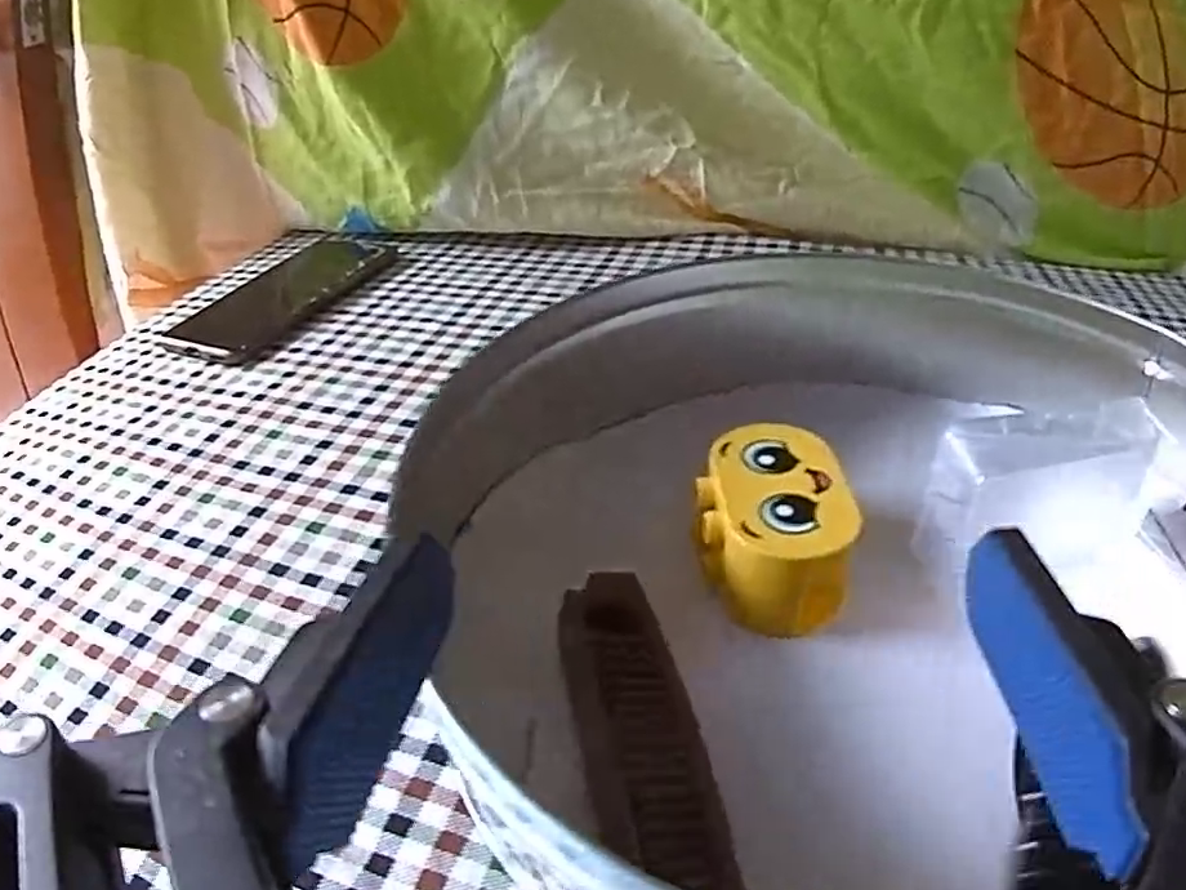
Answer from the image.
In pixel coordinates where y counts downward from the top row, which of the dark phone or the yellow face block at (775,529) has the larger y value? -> the yellow face block
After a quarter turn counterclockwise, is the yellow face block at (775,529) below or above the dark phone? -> above
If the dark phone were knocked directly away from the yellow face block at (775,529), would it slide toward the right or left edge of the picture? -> left
